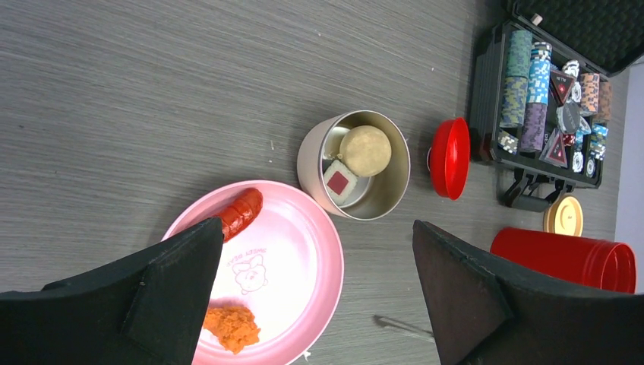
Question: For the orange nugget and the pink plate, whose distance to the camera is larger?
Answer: The pink plate.

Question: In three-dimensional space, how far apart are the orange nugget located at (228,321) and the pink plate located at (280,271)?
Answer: 0.074 metres.

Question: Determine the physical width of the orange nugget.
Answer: 0.049 metres.

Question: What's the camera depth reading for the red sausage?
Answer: 0.314 metres.

